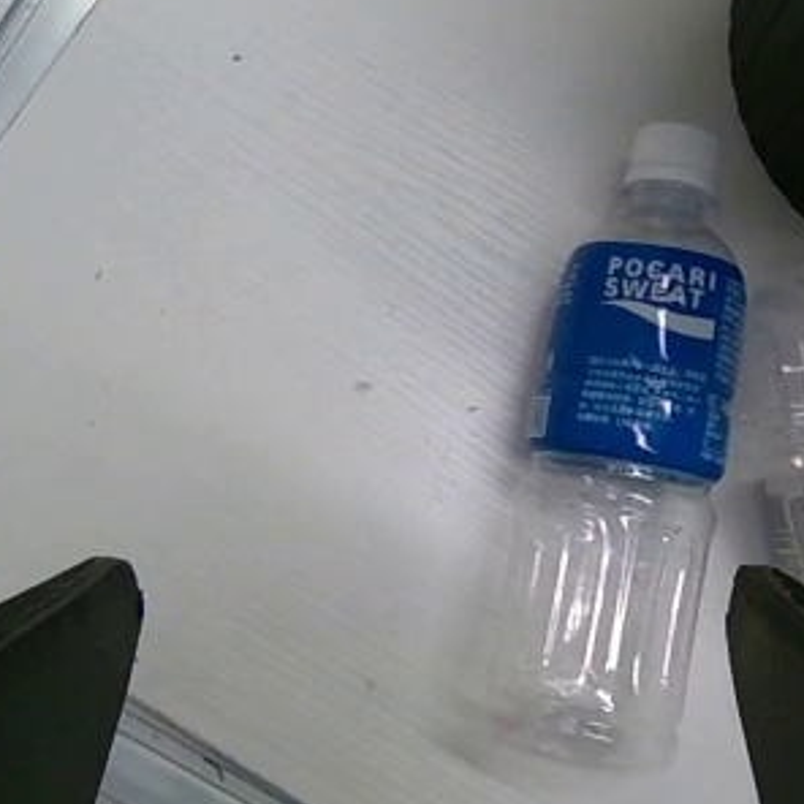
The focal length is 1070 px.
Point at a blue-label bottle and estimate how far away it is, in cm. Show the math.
Pixel: (634, 471)
Opposite edges: (584, 761), (669, 123)
Apparent size = sqrt((669 - 584)**2 + (761 - 123)**2) = 644 px
Real size ~ 20.7 cm
Distance = focal length * real size / apparent size = 1070 * 20.7 / 644 = 34.4 cm
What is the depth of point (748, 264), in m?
0.389
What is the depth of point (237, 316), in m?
0.374
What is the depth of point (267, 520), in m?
0.371
